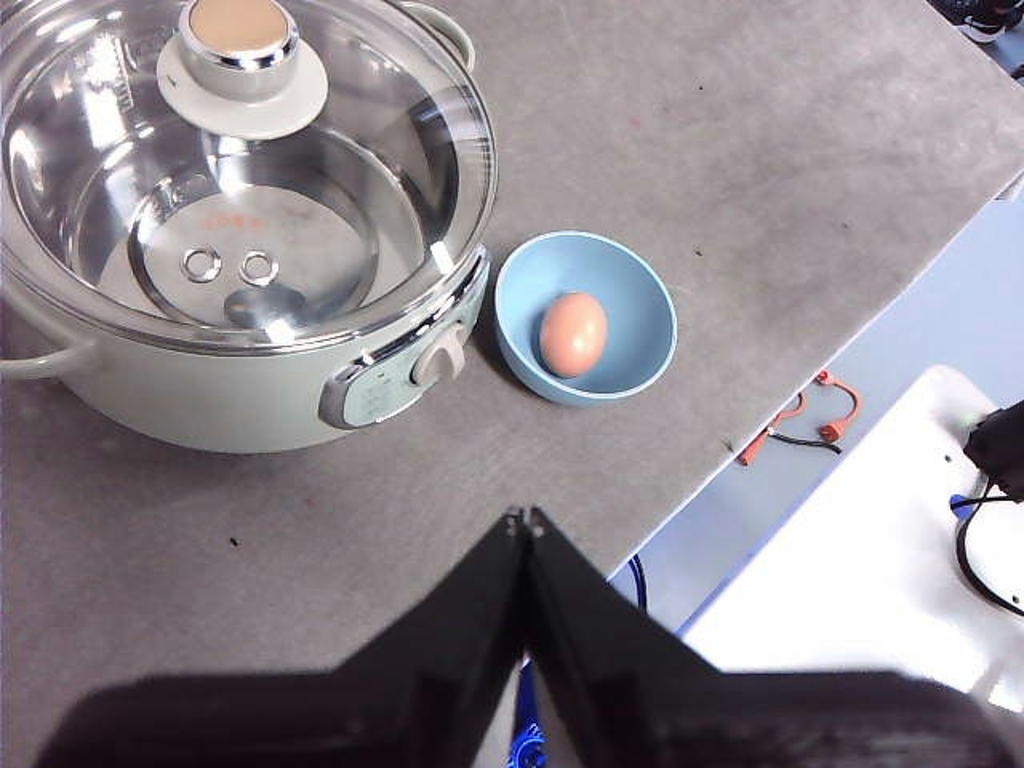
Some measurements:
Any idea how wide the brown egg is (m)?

0.04 m

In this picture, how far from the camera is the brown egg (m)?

0.46 m

